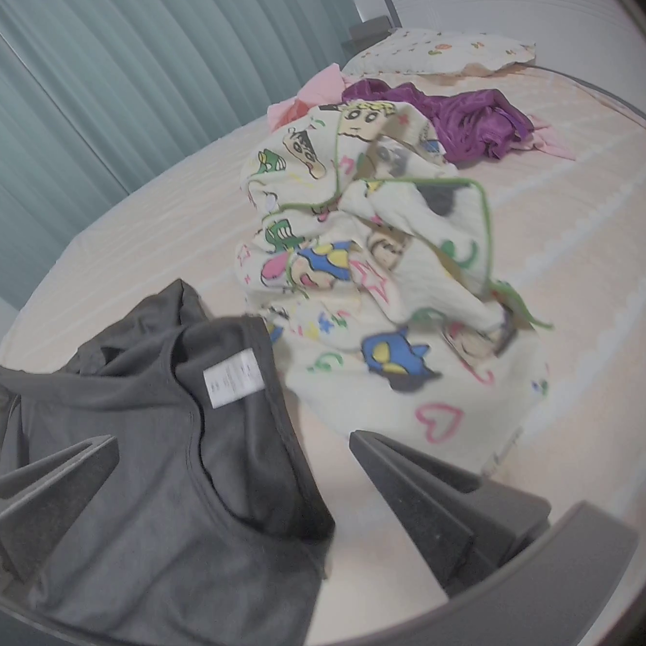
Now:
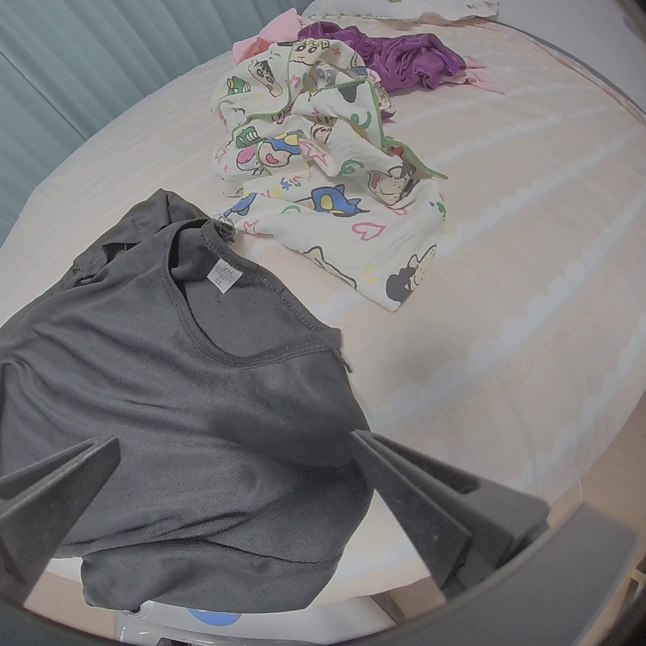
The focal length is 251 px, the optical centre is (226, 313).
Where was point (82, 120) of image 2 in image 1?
[127, 175]
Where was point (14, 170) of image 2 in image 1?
[59, 215]
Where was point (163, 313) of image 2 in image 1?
[154, 461]
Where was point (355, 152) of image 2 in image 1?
[438, 299]
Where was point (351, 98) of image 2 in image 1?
[443, 209]
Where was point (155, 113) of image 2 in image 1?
[191, 178]
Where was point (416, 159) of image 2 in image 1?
[521, 308]
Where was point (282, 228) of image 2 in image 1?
[314, 396]
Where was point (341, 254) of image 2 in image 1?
hidden
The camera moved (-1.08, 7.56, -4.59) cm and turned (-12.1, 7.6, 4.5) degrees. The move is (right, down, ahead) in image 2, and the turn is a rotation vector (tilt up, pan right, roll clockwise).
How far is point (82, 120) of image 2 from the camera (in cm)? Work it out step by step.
Match in image 1: (127, 175)
Lens distortion: too large to triangulate
Depth by eye ≈ 108.2 cm
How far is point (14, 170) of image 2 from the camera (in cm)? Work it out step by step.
Match in image 1: (59, 215)
Lens distortion: too large to triangulate
Depth by eye ≈ 116.8 cm
